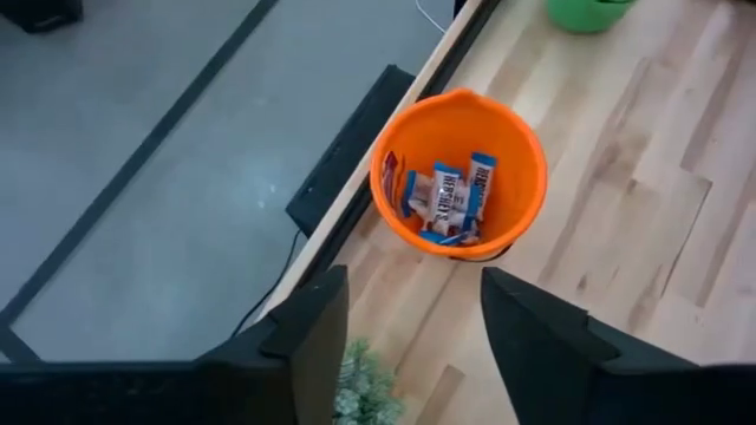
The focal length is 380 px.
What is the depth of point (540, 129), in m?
0.519
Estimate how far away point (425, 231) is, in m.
0.450
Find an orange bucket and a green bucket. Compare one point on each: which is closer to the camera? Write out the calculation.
Orange bucket: at (455, 124), depth ≈ 42.4 cm
Green bucket: at (565, 17), depth ≈ 52.9 cm
Depths: 42.4 < 52.9
Closer: orange bucket
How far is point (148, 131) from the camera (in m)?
1.577
